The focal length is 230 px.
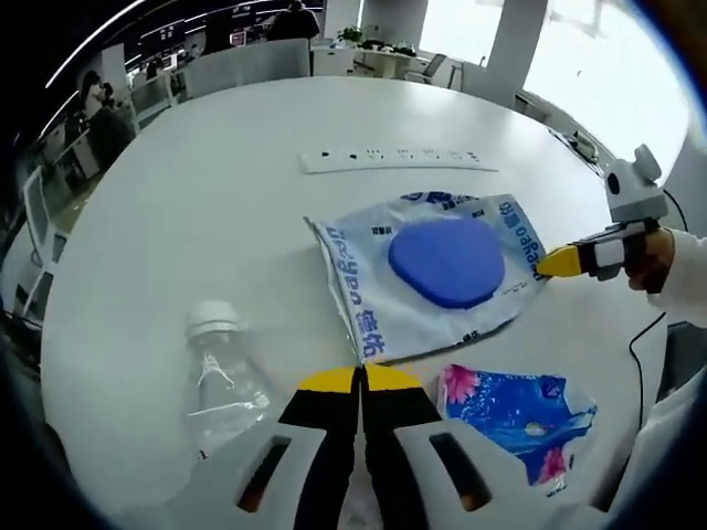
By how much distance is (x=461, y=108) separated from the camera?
0.51 metres

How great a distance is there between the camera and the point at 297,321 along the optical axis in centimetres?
14.3

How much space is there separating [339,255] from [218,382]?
116mm

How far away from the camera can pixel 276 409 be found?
0.359 feet

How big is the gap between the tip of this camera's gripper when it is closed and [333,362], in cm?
1.8

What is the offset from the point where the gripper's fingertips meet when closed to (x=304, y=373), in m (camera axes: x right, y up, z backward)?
(-0.031, -0.015, 0.000)

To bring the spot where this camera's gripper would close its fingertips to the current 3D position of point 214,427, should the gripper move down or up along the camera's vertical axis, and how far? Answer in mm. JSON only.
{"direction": "down", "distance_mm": 50}

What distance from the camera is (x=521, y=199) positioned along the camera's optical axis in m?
0.27

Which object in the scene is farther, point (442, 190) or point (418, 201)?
point (442, 190)

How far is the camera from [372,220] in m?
0.18

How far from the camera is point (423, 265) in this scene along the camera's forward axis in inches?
6.34

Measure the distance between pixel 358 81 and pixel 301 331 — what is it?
0.72m

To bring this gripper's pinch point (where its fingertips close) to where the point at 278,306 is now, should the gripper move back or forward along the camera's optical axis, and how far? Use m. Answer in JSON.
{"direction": "forward", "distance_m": 0.023}

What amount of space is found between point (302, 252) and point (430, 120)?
15.15 inches

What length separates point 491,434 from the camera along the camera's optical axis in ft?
0.33

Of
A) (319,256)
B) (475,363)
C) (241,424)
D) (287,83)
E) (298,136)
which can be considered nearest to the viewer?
(241,424)

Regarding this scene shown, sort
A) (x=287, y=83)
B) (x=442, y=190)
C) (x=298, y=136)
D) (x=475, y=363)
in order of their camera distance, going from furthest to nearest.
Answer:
1. (x=287, y=83)
2. (x=298, y=136)
3. (x=442, y=190)
4. (x=475, y=363)

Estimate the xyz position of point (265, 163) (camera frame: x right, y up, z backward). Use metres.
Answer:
(-0.110, 0.115, -0.239)

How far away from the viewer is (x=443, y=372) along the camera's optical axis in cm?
12.5

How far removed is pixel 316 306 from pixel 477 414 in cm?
12.8

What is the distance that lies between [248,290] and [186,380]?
8.0cm

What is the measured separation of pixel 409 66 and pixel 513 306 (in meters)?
3.33

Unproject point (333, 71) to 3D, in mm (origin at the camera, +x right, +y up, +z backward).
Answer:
(-322, 2267, -2066)

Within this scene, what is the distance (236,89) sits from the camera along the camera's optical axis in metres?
0.48

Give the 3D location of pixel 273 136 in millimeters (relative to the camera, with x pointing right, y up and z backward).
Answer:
(-124, 180, -283)

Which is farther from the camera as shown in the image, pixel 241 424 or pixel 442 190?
pixel 442 190

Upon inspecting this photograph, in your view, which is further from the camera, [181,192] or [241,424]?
[181,192]
